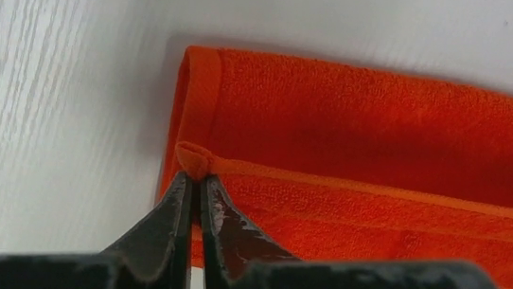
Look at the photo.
Q: How far ahead along the tool axis is the orange-red towel at 380,165 from the TCP, in millimeters?
A: 33
Q: gripper has to go right for the orange-red towel at 380,165?
A: yes
